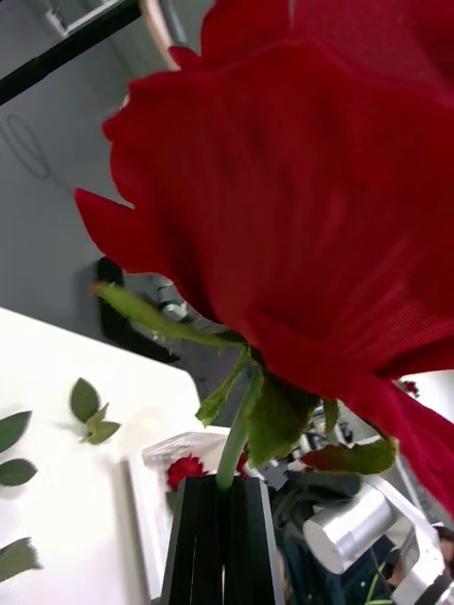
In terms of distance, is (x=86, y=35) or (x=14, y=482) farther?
(x=86, y=35)

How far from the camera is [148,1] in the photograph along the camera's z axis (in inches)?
34.61

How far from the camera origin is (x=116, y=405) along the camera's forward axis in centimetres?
67.4

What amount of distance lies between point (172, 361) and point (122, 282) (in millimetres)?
732

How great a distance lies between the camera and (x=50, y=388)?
534 millimetres

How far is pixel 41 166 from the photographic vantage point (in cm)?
221.8

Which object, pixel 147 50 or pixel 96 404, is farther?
pixel 147 50

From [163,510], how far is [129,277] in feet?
5.91

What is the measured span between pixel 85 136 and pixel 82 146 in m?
0.20

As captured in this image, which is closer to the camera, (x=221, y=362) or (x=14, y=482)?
(x=14, y=482)

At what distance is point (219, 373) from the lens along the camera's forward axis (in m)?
4.01

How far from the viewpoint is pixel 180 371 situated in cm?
101.1

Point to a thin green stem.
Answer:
(233, 444)

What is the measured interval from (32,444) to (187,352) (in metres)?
2.96

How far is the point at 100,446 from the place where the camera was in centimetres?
58.5

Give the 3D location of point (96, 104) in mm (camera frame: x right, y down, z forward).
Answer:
(-1275, -1967, 3638)

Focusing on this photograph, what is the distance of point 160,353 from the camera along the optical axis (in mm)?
2456

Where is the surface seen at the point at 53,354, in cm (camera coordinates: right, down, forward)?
(-26.4, 7.9, 56.8)
